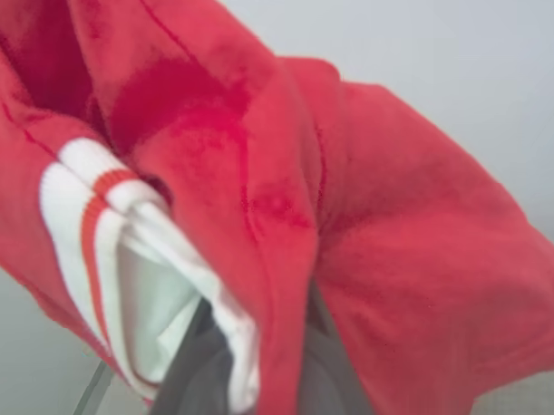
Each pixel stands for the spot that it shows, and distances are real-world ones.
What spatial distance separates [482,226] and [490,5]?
1.206 ft

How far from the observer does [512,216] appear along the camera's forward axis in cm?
12.7

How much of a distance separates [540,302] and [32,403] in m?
0.678

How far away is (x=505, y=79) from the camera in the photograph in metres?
0.438

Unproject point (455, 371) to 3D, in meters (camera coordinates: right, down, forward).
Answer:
(0.049, 0.045, 0.119)

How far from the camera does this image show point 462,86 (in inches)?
17.78

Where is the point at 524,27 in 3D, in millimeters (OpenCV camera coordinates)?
(226, -165, 409)

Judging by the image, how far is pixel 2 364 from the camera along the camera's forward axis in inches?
21.86

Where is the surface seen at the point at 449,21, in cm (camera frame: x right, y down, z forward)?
(16.1, -17.5, 42.2)

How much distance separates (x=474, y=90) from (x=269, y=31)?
21.7 cm

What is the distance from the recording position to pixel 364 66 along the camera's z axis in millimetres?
466

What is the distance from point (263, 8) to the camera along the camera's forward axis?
458 millimetres

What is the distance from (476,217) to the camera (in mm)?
122

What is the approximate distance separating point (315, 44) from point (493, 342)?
399 millimetres

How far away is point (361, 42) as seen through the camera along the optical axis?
0.453 meters

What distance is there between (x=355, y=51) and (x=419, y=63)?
2.55 inches

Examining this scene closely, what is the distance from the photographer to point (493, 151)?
0.481 m
